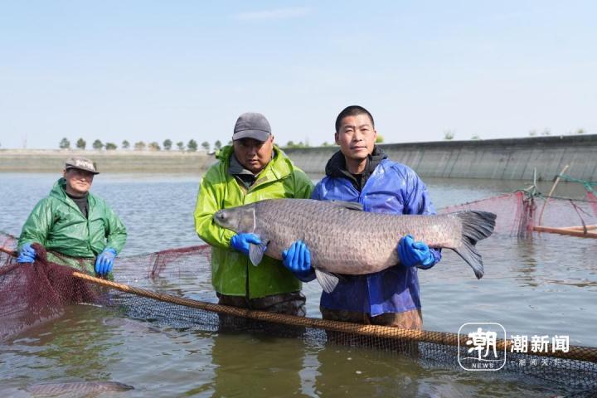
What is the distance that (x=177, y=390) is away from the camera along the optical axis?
512 cm

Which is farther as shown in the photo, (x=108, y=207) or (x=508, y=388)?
(x=108, y=207)

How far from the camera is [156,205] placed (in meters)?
26.2

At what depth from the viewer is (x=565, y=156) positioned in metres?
32.6

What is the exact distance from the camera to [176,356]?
19.4ft

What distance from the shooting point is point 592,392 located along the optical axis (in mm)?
4391

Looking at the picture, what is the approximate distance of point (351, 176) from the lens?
509 centimetres

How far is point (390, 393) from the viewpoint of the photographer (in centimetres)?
487

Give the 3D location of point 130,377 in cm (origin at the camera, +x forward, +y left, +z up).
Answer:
(540, 151, -160)

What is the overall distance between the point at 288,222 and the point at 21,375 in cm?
278

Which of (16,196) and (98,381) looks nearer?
(98,381)

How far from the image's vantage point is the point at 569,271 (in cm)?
993

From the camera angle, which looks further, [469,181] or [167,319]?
[469,181]

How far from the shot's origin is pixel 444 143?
143ft

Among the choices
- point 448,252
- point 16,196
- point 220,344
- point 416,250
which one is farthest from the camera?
point 16,196

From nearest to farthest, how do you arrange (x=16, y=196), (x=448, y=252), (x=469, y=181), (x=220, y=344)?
(x=220, y=344) → (x=448, y=252) → (x=16, y=196) → (x=469, y=181)

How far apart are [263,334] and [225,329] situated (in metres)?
0.48

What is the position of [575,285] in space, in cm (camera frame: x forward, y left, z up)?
(889, -408, -128)

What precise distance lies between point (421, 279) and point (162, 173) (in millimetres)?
63219

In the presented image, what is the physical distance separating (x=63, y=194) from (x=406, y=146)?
40.9 meters

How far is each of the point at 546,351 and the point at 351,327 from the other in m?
1.56

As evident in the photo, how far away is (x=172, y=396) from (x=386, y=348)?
1.95 metres

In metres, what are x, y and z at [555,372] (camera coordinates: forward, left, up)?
(4.84, -2.06, -1.40)
